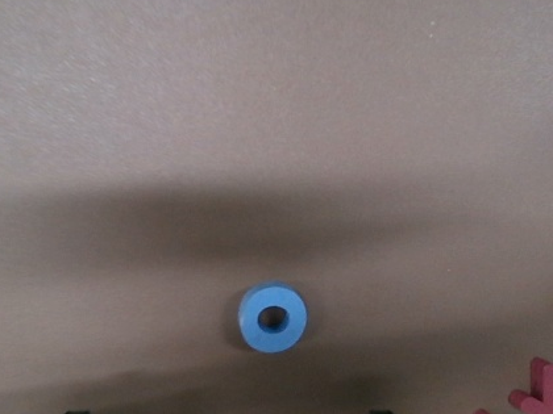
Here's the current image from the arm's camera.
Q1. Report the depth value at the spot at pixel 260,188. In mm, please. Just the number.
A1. 183

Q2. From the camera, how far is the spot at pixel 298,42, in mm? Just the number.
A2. 180

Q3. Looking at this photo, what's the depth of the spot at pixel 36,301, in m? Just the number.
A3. 0.170

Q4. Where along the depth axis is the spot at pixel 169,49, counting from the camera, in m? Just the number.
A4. 0.171

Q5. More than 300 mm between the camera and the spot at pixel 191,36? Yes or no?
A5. no

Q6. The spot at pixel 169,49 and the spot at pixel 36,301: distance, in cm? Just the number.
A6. 9.7

